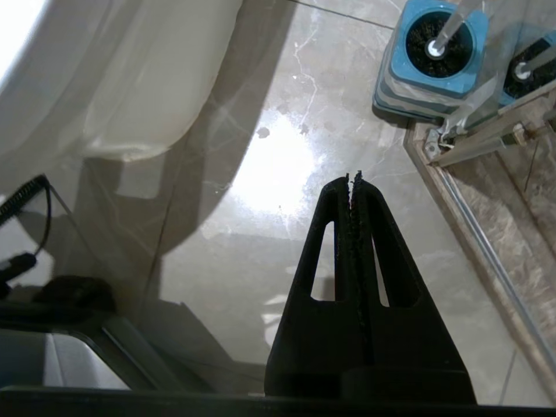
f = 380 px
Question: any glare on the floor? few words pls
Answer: Yes, a bright patch mid-floor

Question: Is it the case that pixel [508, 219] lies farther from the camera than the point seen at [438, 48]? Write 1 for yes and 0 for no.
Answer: 1

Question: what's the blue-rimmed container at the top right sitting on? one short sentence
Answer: It's sitting on the tiled floor.

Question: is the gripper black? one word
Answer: Yes

